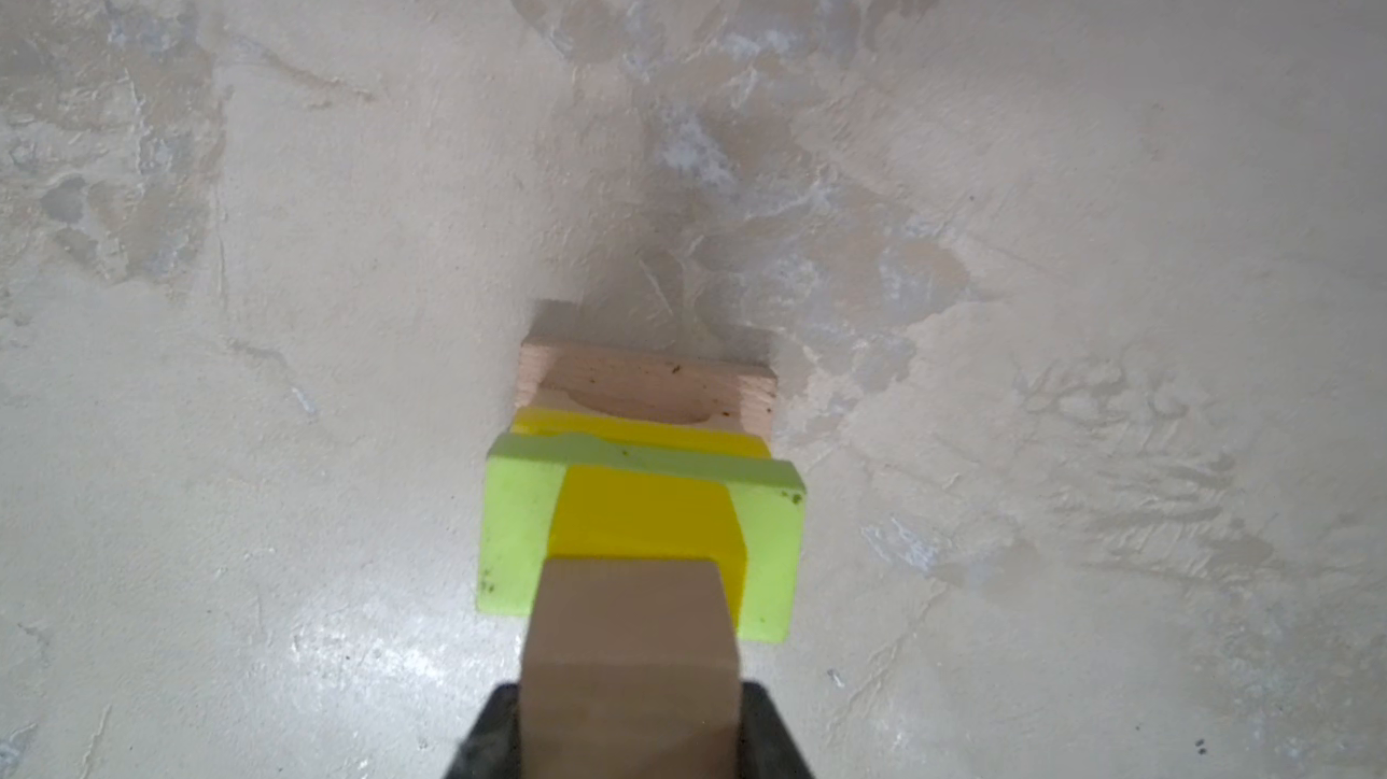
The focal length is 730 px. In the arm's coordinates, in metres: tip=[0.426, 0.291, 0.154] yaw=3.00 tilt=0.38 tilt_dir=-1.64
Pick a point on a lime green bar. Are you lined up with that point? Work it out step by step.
Lime green bar: at (530, 463)
Going straight down, the gripper lands at: (622, 737)
Offset right in the image ~ -0.018 m
Offset up in the image ~ 0.022 m
Image right, in the arm's axes = (cos(yaw), sin(yaw)) = (cos(3.00), sin(3.00)) = (-0.990, 0.141)
Image up, in the arm's axes = (-sin(yaw), cos(yaw)) = (-0.141, -0.990)
Move = offset right * image right + offset up * image up = -0.018 * (-0.990, 0.141) + 0.022 * (-0.141, -0.990) = (0.015, -0.024) m
New position = tip + move = (0.426, 0.291) + (0.015, -0.024) = (0.441, 0.267) m
Length of the move = sqrt(0.015**2 + (-0.024)**2) = 0.028 m
Lined up (within 0.02 m)? 0.028 >= 0.02, so no
